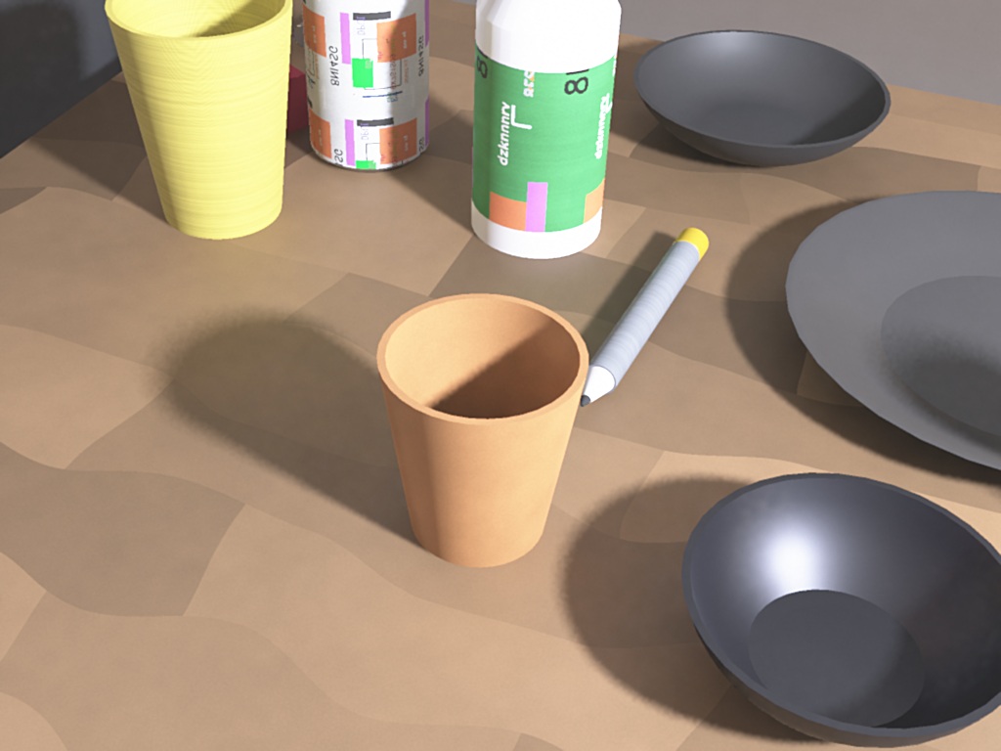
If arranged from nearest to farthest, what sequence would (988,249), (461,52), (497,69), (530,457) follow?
(530,457) → (497,69) → (988,249) → (461,52)

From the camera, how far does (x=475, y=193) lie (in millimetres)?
665

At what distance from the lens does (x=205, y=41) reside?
1.926ft

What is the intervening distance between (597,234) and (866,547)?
9.82 inches

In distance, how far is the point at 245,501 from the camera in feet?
1.72

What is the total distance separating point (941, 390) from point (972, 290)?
85mm

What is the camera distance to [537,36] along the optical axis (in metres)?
0.59

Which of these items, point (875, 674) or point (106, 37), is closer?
point (875, 674)

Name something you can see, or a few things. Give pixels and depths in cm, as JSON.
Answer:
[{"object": "cup", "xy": [477, 463], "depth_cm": 45.4}]

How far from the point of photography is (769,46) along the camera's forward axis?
31.63 inches

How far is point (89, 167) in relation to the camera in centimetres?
71.6

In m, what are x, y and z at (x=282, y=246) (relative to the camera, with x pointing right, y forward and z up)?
(-0.109, 0.663, 0.064)

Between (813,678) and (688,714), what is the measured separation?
0.153 ft

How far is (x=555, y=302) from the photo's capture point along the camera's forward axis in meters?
0.63

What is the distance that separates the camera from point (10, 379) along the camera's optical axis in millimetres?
576

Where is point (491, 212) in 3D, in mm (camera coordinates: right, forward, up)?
(-5, 657, 81)

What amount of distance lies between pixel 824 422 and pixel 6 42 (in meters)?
0.52

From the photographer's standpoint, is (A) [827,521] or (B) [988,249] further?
(B) [988,249]
